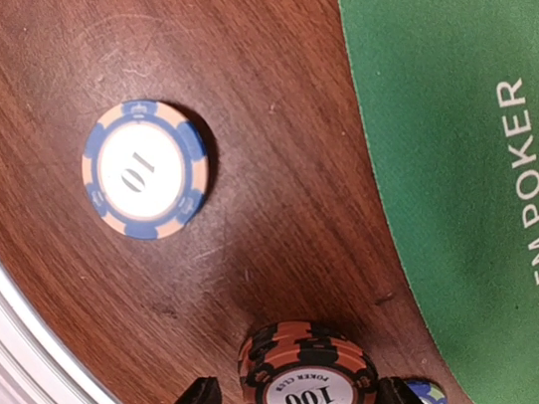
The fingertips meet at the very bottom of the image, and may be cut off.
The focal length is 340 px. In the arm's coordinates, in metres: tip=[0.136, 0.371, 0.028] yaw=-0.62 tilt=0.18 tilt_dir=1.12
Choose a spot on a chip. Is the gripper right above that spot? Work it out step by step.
Chip: pixel (144, 159)
Where the gripper would land: (297, 397)
Offset right in the picture ≈ -0.041 m
Offset up in the picture ≈ 0.071 m
Picture right, in the arm's axes = (cos(yaw), sin(yaw)) = (cos(-0.62), sin(-0.62)) = (0.814, -0.581)
Picture up, in the arm's axes = (-sin(yaw), cos(yaw)) = (0.581, 0.814)
Move = offset right · picture right + offset up · picture up = -0.041 · (0.814, -0.581) + 0.071 · (0.581, 0.814) = (0.008, 0.082) m
New position = tip + move = (0.136, 0.371) + (0.008, 0.082) = (0.144, 0.453) m
Distance to move = √(0.008² + 0.082²) = 0.082 m
Lined up (within 0.02 m)? 0.082 ≥ 0.02, so no
